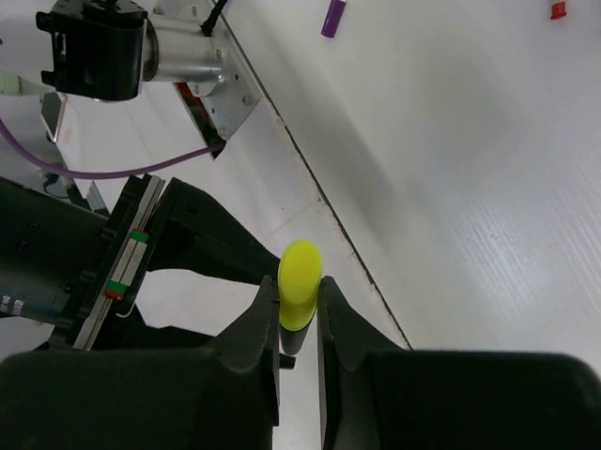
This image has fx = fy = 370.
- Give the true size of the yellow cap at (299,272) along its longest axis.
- 3.3 cm
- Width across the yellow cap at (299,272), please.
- 1.4 cm
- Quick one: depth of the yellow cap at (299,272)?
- 12.7 cm
